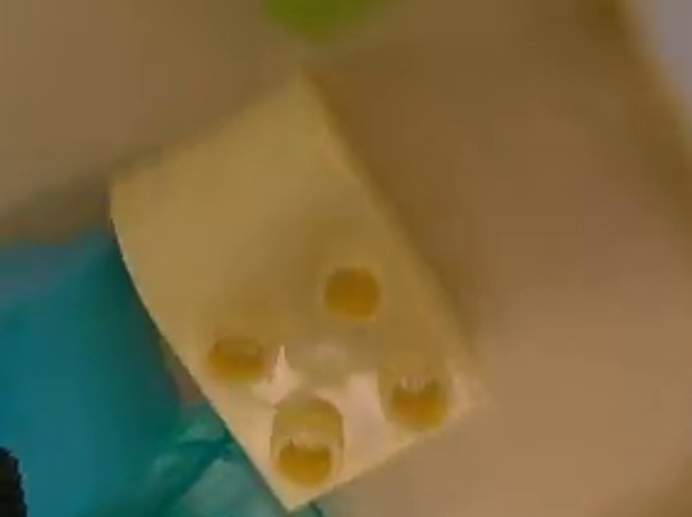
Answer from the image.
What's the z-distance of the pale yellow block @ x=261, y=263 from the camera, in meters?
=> 0.123 m.
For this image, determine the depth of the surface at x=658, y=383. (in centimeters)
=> 14.8 cm.
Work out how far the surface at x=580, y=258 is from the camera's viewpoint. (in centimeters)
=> 14.3 cm.
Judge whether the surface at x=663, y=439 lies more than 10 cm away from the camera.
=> Yes.
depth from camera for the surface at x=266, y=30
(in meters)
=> 0.133 m.
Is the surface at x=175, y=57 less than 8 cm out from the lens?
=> No.
